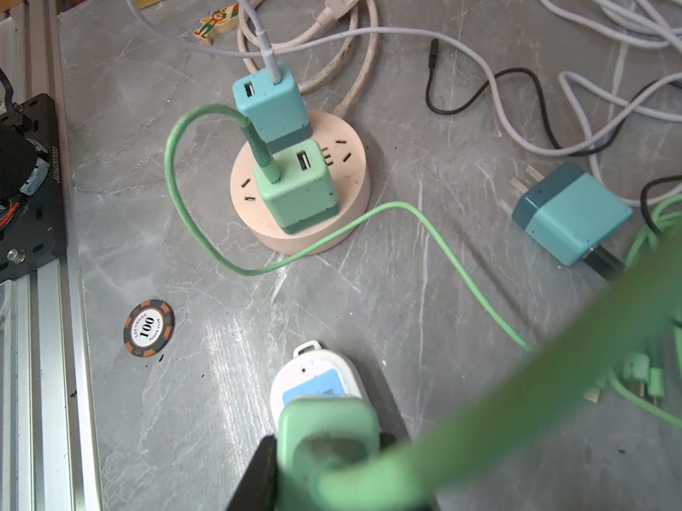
Report the point-to-point distance between the green charger seen at 329,437 and point 487,208.
roughly 20.0 cm
Report the point-to-point distance between point 565,93 and point 410,281.
roughly 16.1 cm
Report the point-to-point distance between point 652,491 and point 161,305.
roughly 31.0 cm
Report the point-to-point distance between point 659,59 and point 658,176.
roughly 9.5 cm
Does the green charger seen at 329,437 appear deeper in the image than point 652,491? Reply YES or NO.
NO
